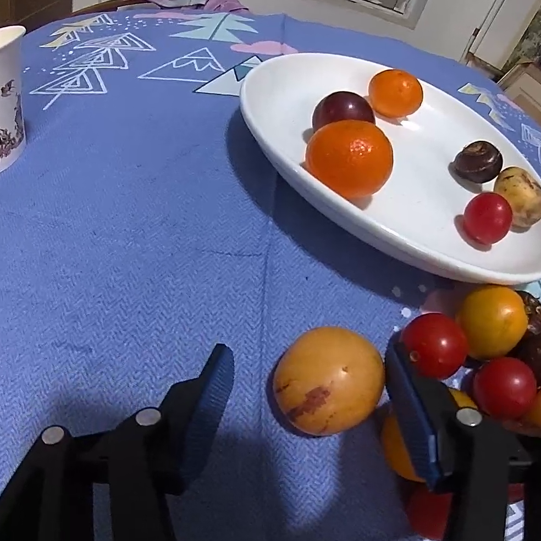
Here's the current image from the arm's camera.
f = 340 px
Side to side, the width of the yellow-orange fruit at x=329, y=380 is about 0.039 m.
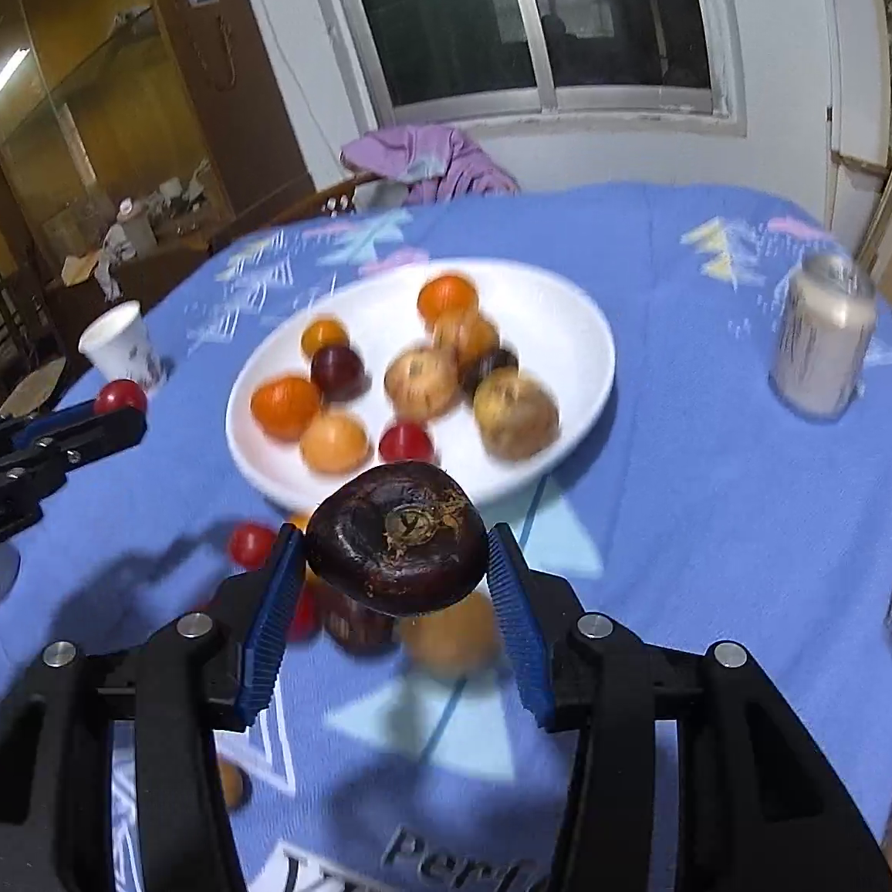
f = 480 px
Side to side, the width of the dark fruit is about 0.041 m.
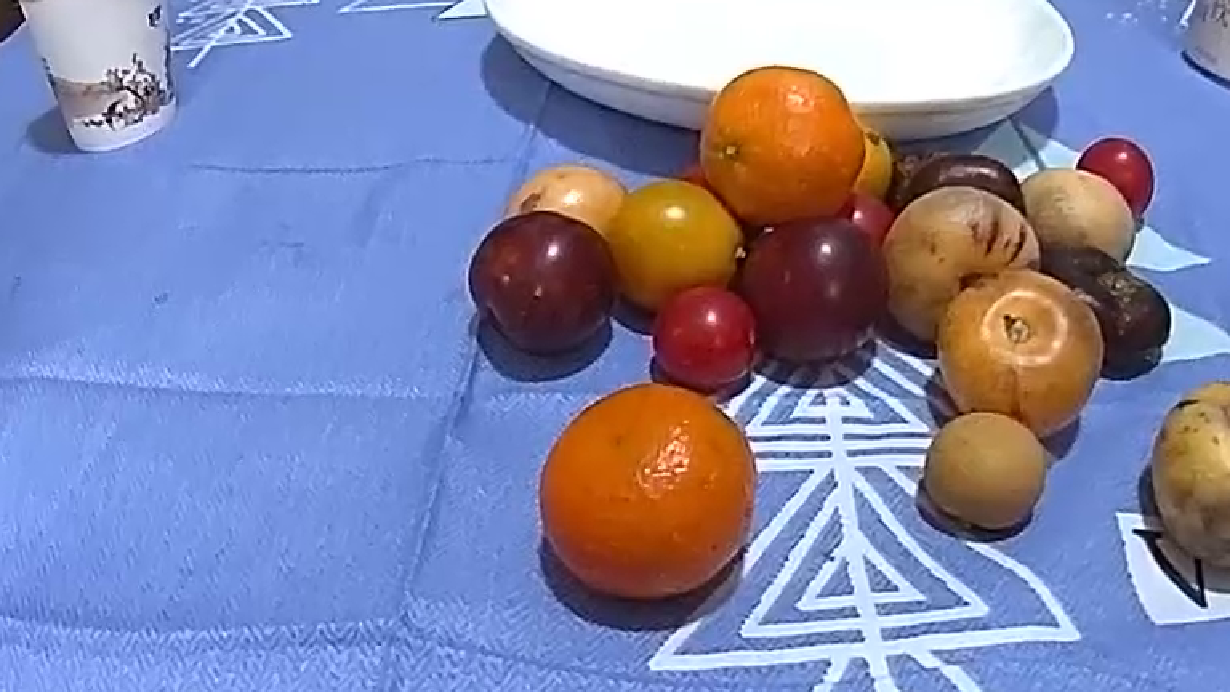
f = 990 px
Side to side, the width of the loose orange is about 0.044 m.
